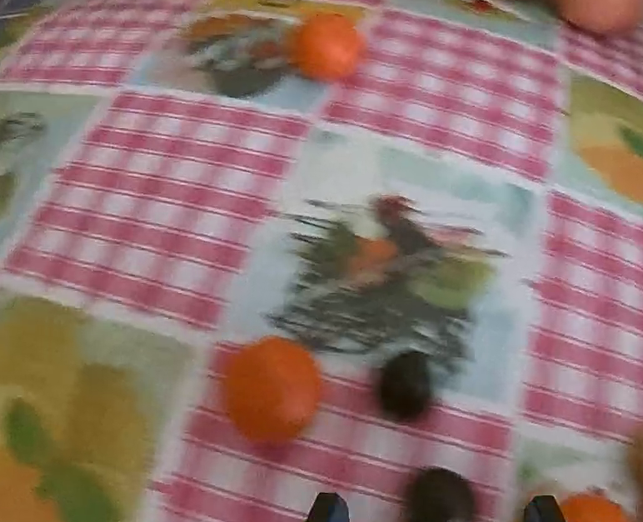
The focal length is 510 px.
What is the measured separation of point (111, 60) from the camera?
0.968 feet

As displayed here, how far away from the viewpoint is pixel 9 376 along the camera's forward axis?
7.56 inches

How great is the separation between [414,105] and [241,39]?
4.67 inches

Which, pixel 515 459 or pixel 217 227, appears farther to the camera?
pixel 217 227

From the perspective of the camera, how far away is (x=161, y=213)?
0.233 metres

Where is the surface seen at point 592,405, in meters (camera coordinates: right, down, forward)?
(0.111, 0.057, 0.184)

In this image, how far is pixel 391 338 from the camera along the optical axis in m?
0.200

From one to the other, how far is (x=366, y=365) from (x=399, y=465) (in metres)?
0.041

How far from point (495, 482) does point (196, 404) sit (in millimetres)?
118

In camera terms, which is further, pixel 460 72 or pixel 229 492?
pixel 460 72

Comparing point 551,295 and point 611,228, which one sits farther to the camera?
point 611,228

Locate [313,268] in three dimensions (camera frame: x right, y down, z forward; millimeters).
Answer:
(-3, 3, 217)

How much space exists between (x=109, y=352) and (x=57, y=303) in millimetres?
39

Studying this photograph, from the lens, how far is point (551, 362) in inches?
7.63

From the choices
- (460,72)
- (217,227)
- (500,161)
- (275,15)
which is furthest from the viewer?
(275,15)

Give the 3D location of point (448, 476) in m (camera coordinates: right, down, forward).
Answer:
(0.041, 0.072, 0.156)

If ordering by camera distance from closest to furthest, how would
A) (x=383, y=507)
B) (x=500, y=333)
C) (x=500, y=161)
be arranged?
(x=383, y=507)
(x=500, y=333)
(x=500, y=161)

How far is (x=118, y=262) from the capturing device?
8.63 inches

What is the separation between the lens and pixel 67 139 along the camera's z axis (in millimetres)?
262

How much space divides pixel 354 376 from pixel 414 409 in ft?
0.099

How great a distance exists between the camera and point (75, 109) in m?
0.274

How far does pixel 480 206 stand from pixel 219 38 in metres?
0.194

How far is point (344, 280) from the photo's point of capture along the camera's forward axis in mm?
214
